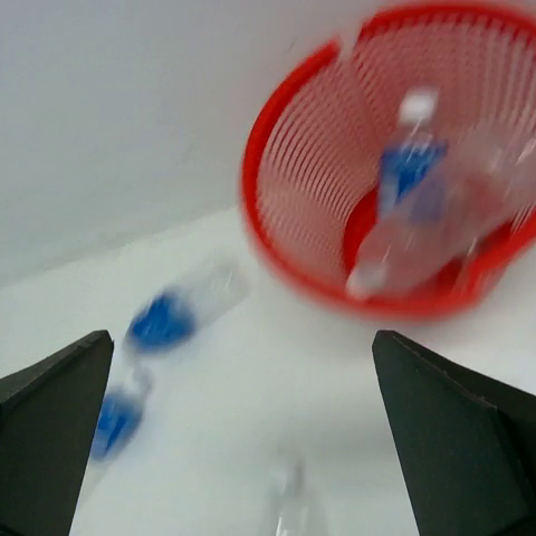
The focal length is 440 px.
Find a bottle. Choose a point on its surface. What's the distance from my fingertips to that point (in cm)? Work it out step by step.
Where the fingertips would meet: pixel (240, 340), depth ~ 14.9 cm
Bottle: pixel (413, 150), depth ~ 39.1 cm
Forward = object depth - fingertip depth = 39.1 - 14.9 = 24.2 cm
Right of the fingertips ~ 15.2 cm
Down from the fingertips ~ -13.1 cm
Straight-line distance = sqrt(forward**2 + right**2 + down**2) = sqrt(24.2**2 + 15.2**2 + (-13.1)**2) = 31.4 cm
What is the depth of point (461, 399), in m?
0.089
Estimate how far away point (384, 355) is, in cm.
13.8
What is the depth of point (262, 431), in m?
0.516
